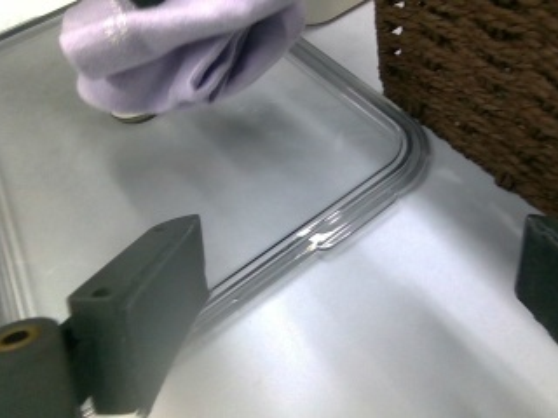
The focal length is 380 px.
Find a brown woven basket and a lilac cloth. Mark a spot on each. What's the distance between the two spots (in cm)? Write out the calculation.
Brown woven basket: at (551, 82), depth ≈ 12.1 cm
Lilac cloth: at (164, 56), depth ≈ 14.5 cm
Gap in the image plane ≈ 13.6 cm
Depth gap = 14.5 - 12.1 = 2.4 cm
Total distance = sqrt(gap in the image plane^2 + depth gap^2) = sqrt(13.6^2 + 2.4^2) = 13.8 cm
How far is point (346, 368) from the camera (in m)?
0.132
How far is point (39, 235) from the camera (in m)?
0.181
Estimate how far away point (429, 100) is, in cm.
17.4
